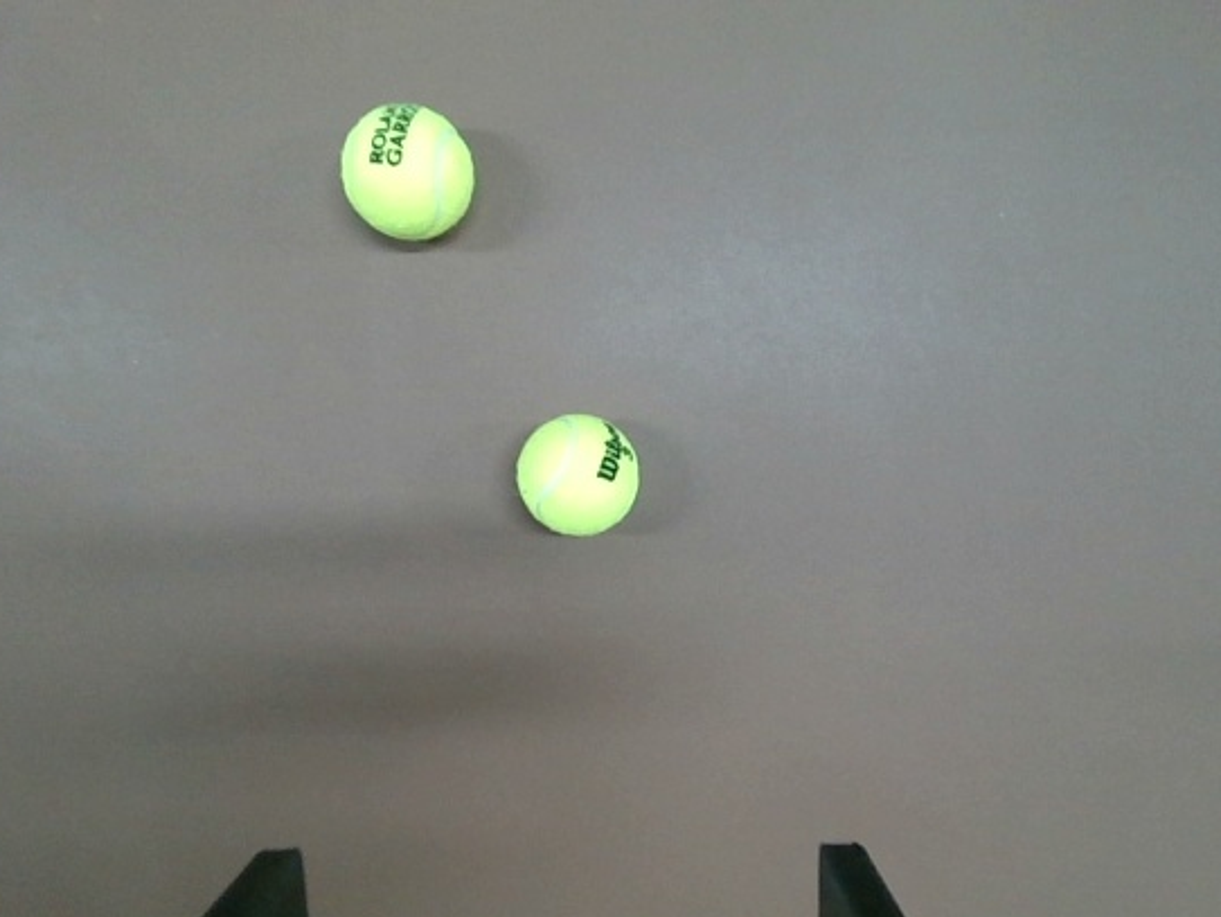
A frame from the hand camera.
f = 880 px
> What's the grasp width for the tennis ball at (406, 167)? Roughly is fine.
About 3 inches
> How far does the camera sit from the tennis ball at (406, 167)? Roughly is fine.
About 17 inches
